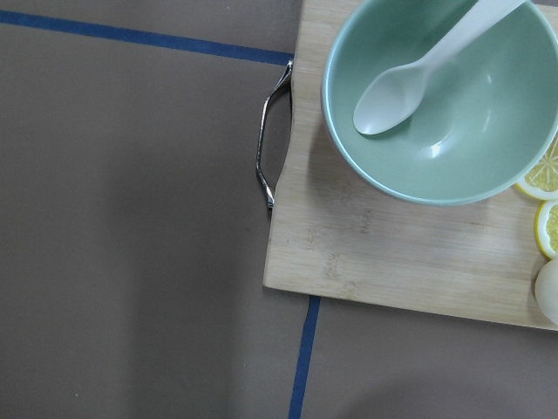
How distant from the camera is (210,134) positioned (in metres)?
0.324

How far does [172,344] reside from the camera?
1.095 feet

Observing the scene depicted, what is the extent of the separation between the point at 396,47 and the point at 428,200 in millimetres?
112

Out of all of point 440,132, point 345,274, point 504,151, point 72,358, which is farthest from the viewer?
point 72,358

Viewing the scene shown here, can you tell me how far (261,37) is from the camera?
1.046 feet

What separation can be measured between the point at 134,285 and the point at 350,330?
0.180 metres

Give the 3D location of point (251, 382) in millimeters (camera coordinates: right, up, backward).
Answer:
(-24, -144, -333)

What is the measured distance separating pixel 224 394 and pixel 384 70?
0.282 metres

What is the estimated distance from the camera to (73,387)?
33.8 cm

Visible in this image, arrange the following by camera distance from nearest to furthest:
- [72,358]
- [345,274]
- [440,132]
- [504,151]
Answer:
1. [504,151]
2. [440,132]
3. [345,274]
4. [72,358]

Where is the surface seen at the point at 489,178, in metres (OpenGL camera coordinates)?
(0.128, 0.018, -0.246)

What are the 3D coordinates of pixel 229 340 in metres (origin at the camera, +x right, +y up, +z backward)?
(-0.041, -0.108, -0.332)

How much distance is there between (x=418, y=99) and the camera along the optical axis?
26.9cm

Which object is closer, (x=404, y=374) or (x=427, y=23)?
(x=427, y=23)

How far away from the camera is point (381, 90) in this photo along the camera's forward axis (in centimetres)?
27.4

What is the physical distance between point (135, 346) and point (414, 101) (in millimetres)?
288

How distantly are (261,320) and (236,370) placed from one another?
4.7cm

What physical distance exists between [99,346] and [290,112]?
25.0cm

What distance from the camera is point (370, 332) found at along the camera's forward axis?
327 millimetres

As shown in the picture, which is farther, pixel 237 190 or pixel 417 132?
pixel 237 190

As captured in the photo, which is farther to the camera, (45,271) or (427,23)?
(45,271)

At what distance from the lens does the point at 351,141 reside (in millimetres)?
270

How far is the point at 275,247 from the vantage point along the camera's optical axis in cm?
31.6
